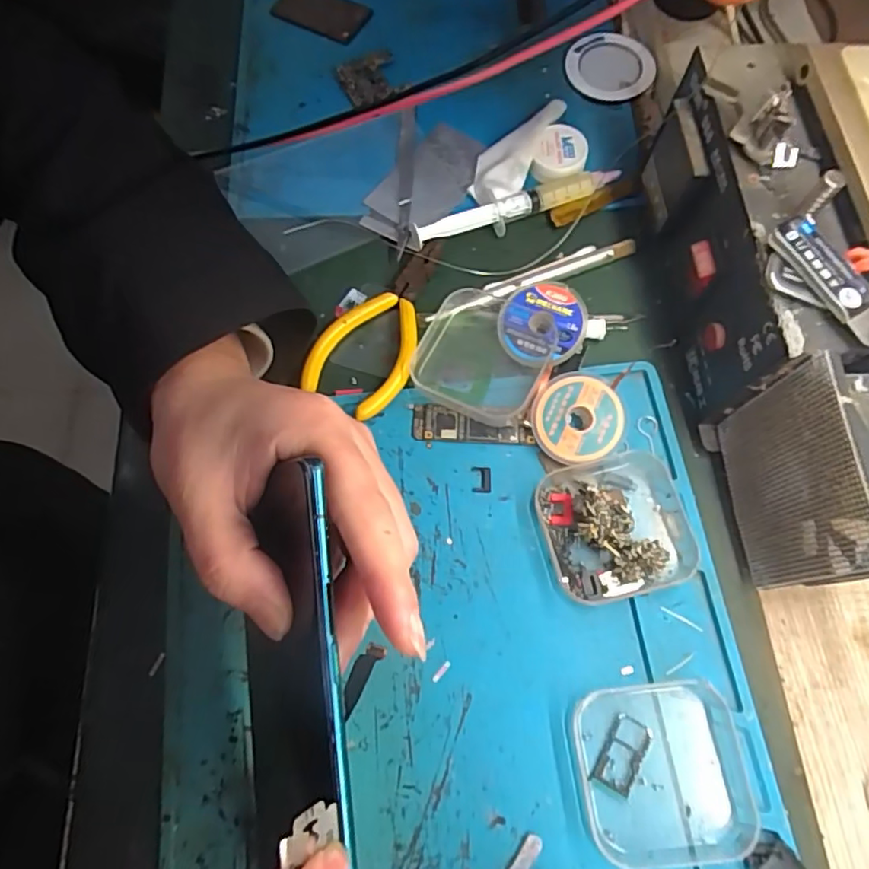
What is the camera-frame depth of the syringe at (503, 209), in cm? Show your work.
Edges: (415, 238), (619, 174)
Actual size parallel to the image plane ≈ 12.3 cm
Size in pixels = √((619 - 415)² + (238 - 174)²) = 214 px
Focal length ≈ 590 px
Depth = focal length · actual size / size in pixels = 590 · 12.3 / 214 = 33.9 cm
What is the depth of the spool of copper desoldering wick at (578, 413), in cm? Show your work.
Edges: (530, 419), (625, 419)
Actual size parallel to the image plane ≈ 4.7 cm
Size in pixels = 625 - 530 = 95 px
Depth = focal length · actual size / size in pixels = 590 · 4.7 / 95 = 29.2 cm
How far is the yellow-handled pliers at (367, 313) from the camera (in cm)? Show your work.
Edges: (439, 243), (303, 390)
Actual size parallel to the image plane ≈ 10.7 cm
Size in pixels = √((439 - 303)² + (390 - 243)²) = 200 px
Depth = focal length · actual size / size in pixels = 590 · 10.7 / 200 = 31.6 cm
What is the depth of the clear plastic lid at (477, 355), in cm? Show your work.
Edges: (427, 327), (537, 389)
Actual size parallel to the image plane ≈ 6.5 cm
Size in pixels = √((537 - 427)² + (389 - 327)²) = 126 px
Depth = focal length · actual size / size in pixels = 590 · 6.5 / 126 = 30.4 cm
